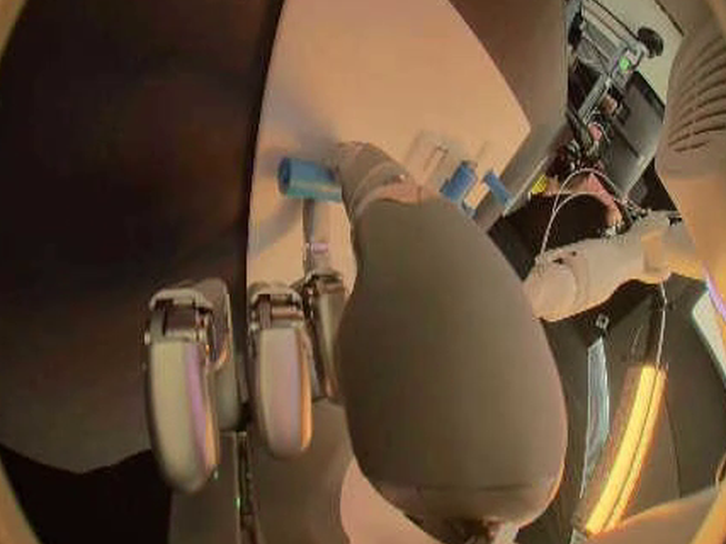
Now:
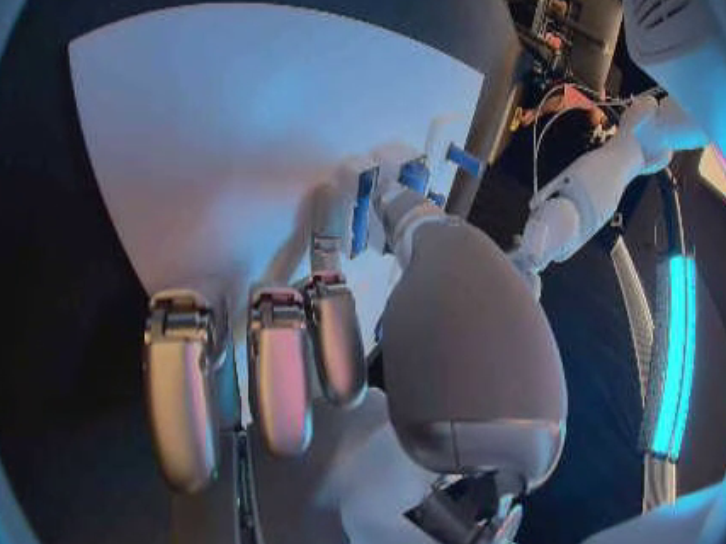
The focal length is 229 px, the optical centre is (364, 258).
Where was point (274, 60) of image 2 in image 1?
[424, 23]
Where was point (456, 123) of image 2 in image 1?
[499, 154]
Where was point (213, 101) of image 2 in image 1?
[382, 19]
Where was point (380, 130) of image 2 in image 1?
[454, 122]
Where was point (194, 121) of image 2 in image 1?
[366, 22]
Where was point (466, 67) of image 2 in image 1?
[522, 113]
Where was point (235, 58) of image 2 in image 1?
[406, 3]
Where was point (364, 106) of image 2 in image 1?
[454, 97]
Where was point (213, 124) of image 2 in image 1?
[374, 35]
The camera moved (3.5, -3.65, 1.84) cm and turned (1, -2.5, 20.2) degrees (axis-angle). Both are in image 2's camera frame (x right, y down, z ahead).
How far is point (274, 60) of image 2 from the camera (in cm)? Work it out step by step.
Match in image 1: (424, 23)
Lens distortion: too large to triangulate
Depth by eye ≈ 7.3 cm
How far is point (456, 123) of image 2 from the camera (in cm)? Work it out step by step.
Match in image 1: (499, 154)
Lens distortion: too large to triangulate
Depth by eye ≈ 25.2 cm
